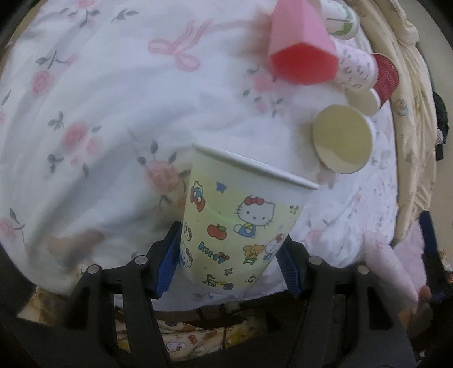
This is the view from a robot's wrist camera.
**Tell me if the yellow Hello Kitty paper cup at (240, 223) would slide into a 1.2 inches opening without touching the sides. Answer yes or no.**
no

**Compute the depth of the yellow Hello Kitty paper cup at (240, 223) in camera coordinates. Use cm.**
approx. 6.9 centimetres

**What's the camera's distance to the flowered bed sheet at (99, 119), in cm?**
approx. 8.4 centimetres

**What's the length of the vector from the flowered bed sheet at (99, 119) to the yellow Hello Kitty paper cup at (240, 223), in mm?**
approx. 105 millimetres

